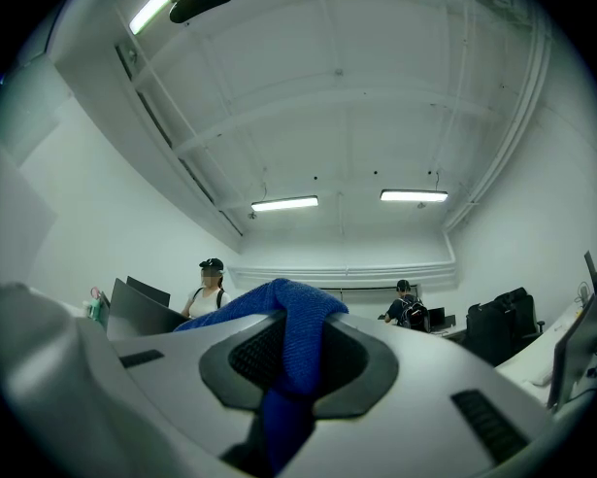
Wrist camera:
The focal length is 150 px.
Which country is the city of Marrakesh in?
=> Morocco
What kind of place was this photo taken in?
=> It looks like an indoor office or workspace with white walls and a high white ceiling.
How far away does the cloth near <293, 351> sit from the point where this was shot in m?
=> roughly 0.08 m
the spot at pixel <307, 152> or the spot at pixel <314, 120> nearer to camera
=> the spot at pixel <314, 120>
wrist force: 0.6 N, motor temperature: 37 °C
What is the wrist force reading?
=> 0.6 N
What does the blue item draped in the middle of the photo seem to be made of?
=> It seems to be made of a soft, textured fabric.
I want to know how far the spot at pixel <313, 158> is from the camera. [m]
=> roughly 2.24 m
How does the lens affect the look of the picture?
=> It's a very wide fisheye view, with curved lines and dark corners.
